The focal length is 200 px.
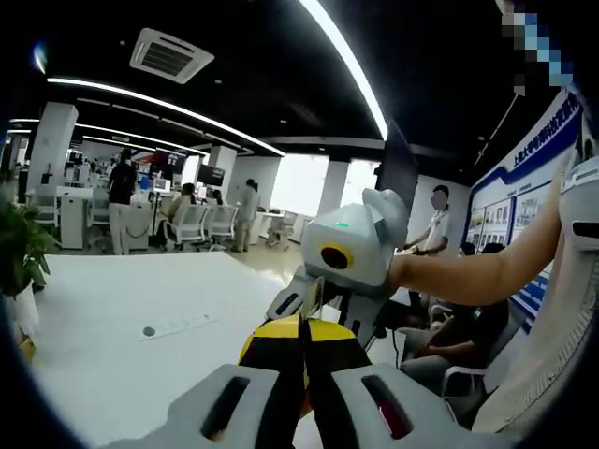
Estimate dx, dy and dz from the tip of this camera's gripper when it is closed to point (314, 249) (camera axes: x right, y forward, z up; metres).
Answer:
(0.011, 0.033, 0.031)

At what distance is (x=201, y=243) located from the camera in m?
3.131

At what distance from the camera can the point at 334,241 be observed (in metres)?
0.140

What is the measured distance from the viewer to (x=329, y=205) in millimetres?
5362

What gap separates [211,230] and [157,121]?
4109mm

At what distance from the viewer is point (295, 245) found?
18.174ft

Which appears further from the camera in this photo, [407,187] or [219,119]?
[219,119]

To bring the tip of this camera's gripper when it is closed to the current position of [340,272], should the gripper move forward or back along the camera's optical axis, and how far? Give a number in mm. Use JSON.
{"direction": "forward", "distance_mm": 33}

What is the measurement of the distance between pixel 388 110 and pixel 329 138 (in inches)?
82.30

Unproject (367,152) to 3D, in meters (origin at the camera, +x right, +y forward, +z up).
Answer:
(1.691, 4.816, 1.885)

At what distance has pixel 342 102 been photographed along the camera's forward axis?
2.697 m

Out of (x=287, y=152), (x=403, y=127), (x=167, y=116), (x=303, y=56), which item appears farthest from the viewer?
(x=287, y=152)

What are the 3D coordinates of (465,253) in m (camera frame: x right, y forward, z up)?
(1.492, 1.356, -0.273)

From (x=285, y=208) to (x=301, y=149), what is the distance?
184.1 cm

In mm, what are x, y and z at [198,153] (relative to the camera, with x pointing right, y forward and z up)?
(-3674, 5978, 2479)

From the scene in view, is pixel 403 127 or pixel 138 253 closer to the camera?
pixel 138 253

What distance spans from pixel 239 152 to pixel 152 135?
3.341 meters

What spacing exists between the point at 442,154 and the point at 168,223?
492.3cm

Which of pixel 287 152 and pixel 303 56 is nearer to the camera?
pixel 303 56

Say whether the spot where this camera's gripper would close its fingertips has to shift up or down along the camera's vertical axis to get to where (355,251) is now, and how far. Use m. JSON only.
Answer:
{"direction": "up", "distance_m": 0.032}

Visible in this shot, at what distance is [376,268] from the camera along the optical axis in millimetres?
139

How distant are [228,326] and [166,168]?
10.547ft

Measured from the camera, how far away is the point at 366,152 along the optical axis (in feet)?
15.558

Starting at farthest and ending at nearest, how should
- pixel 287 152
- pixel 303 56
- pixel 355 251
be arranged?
pixel 287 152 → pixel 303 56 → pixel 355 251

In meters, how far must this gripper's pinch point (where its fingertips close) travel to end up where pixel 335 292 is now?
0.065

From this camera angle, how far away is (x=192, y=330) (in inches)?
18.15

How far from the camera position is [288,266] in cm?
372.8
